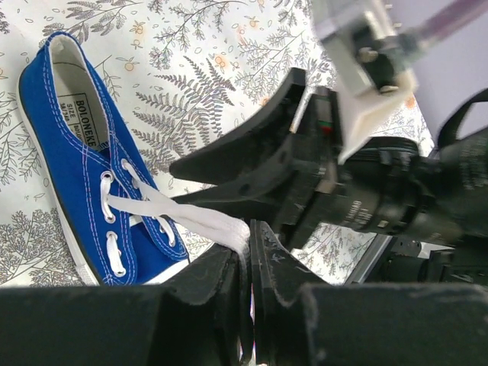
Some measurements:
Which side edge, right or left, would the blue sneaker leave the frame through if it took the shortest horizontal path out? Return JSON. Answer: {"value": "left"}
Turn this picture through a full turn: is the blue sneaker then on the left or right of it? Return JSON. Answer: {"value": "left"}
